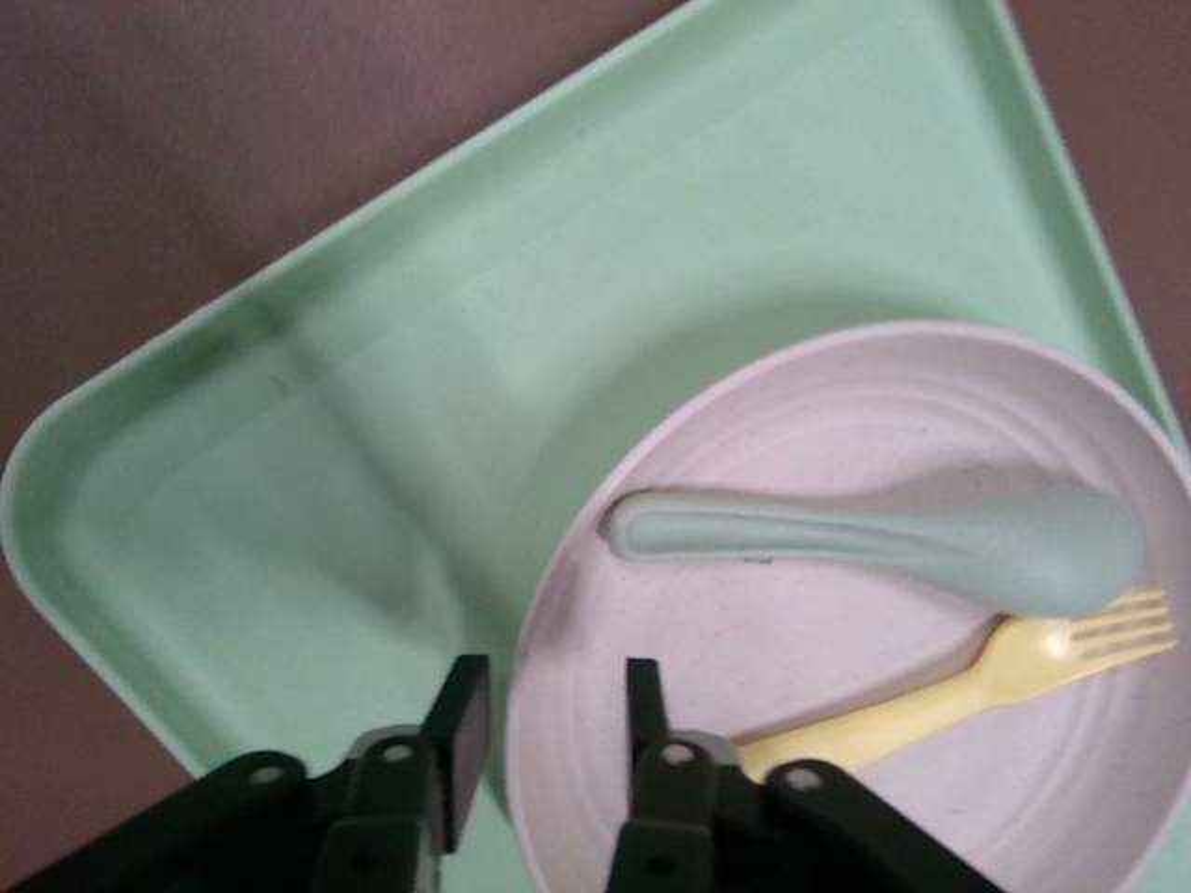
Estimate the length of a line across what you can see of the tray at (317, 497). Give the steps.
Real size ≈ 26.9 cm
Opposite edges: (15, 572), (1070, 171)
Apparent size = √((1070 − 15)² + (572 − 171)²) = 1129 px
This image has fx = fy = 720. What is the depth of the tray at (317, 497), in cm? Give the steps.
Depth = focal length × real size / apparent size = 720 × 26.9 / 1129 = 17.2 cm
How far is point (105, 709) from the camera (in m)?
0.174
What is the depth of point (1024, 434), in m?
0.193
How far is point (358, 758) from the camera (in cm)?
12.3
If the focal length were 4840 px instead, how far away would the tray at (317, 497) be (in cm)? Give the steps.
Depth = focal length × real size / apparent size = 4840 × 26.9 / 1129 = 115.3 cm
